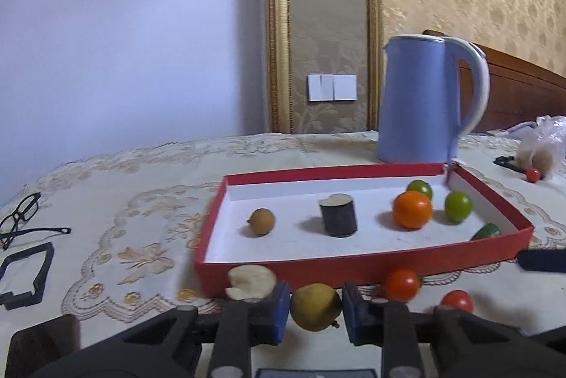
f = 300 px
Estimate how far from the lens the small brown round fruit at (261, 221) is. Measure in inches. 12 inches
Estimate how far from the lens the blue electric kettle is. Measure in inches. 17 inches
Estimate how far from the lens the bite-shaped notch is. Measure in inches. 8 inches
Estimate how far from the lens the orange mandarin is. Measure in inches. 12 inches
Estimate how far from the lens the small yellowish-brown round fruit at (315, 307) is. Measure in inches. 5 inches
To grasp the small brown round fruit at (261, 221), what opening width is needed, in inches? 1 inch
